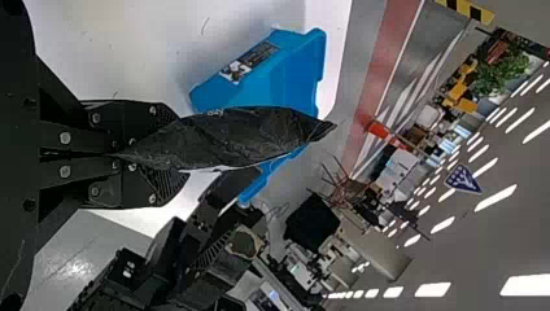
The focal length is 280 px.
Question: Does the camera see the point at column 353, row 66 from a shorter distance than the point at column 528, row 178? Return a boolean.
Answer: True

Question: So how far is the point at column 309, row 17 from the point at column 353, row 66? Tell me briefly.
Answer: roughly 8.5 feet

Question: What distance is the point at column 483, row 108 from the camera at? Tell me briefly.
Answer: 29.4 feet or so.

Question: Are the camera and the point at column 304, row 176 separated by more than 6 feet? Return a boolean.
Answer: True

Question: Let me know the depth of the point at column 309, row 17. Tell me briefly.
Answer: Around 1.6 feet.

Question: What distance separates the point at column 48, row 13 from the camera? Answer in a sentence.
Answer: That's 0.7 feet.

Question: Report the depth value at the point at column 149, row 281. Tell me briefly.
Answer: 0.8 feet from the camera.

